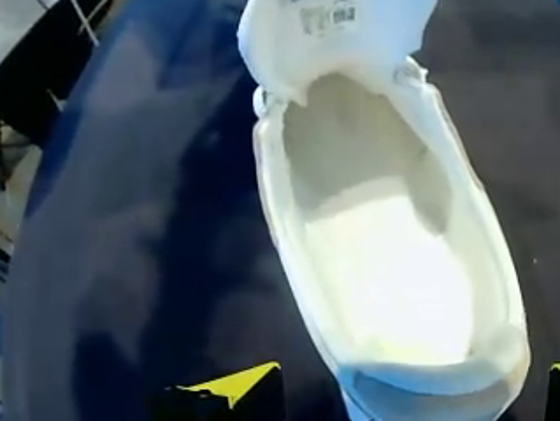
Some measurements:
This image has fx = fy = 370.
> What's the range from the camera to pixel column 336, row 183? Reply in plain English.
Its depth is about 0.224 m.
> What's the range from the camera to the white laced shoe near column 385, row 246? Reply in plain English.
Its depth is about 0.204 m.
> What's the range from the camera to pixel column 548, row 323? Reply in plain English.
Its depth is about 0.165 m.
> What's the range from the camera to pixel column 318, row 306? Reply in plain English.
Its depth is about 0.127 m.
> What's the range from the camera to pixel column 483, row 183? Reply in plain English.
Its depth is about 0.218 m.
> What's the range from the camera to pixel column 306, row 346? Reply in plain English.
Its depth is about 0.205 m.
